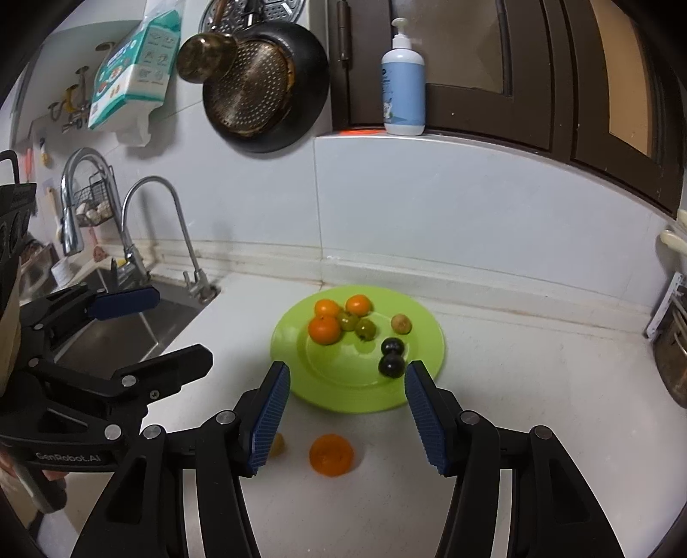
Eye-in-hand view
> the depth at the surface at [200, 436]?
2.5 in.
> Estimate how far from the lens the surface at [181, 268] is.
21.6 in.
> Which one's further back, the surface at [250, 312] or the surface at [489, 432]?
The surface at [250, 312].
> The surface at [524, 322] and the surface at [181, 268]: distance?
28.2 in.
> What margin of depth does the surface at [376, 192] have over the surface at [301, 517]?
7.4 in.
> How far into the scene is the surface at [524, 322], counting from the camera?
14.0 in.
